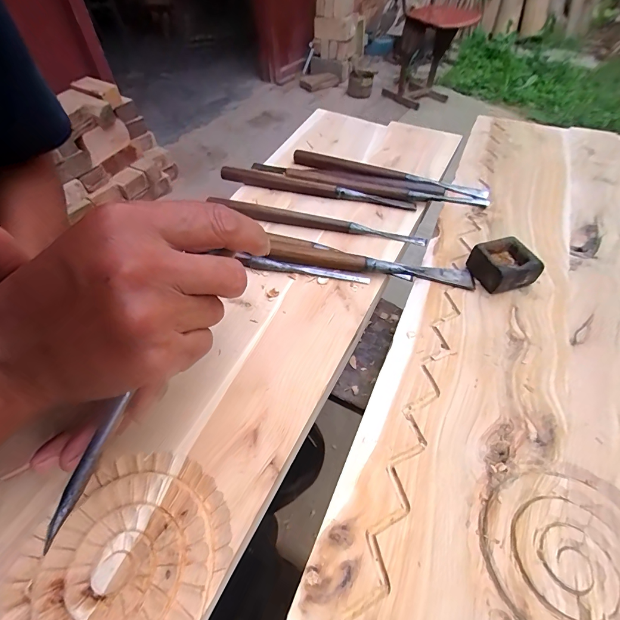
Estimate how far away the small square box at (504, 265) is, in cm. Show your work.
Opposite edges: (480, 243), (525, 286)
True size ≈ 6.0 cm
Size in pixels = √((525 − 480)² + (286 − 243)²) = 62 px
Focal length ≈ 340 px
Depth = focal length × true size / size in pixels = 340 × 6.0 / 62 = 32.9 cm
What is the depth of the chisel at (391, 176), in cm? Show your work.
Opposite edges: (293, 155), (487, 198)
True size ≈ 26.4 cm
Size in pixels = √((487 − 293)² + (198 − 155)²) = 199 px
Depth = focal length × true size / size in pixels = 340 × 26.4 / 199 = 45.1 cm
